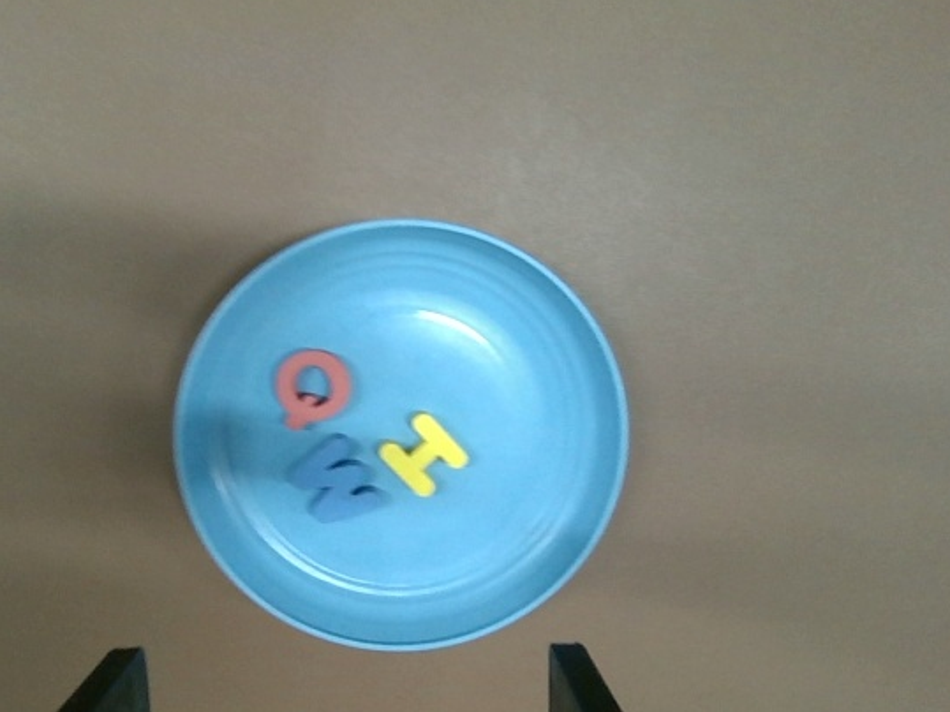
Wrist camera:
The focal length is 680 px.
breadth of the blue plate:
0.20 m
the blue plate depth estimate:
0.30 m
